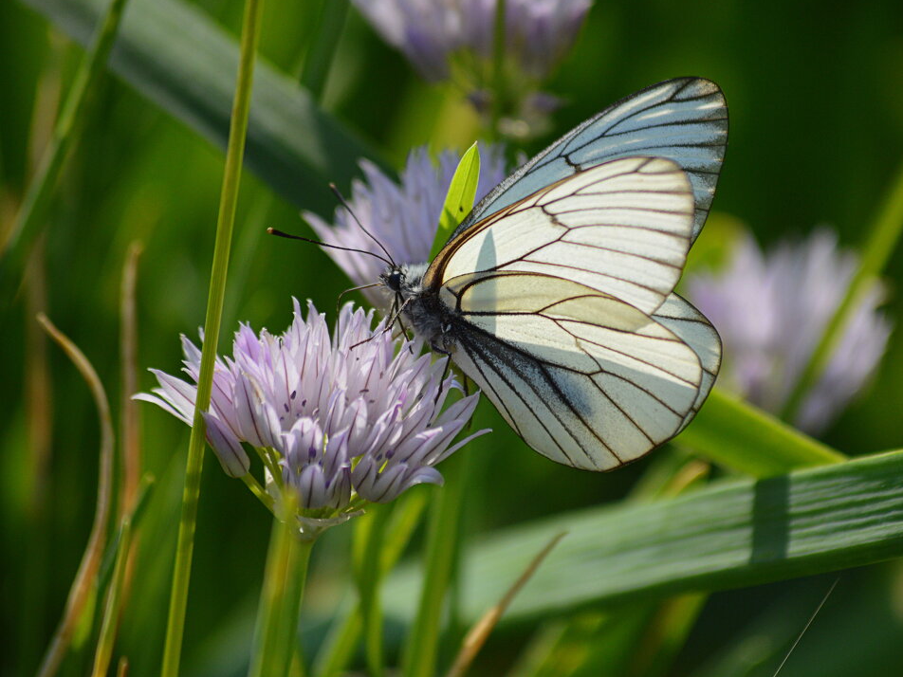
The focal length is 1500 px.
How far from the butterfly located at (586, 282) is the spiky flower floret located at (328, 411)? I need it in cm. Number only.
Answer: 4.4
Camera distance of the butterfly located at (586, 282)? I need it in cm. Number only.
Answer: 18.2
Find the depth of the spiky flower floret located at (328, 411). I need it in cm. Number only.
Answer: 14.9
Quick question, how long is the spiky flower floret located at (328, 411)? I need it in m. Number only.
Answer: 0.035
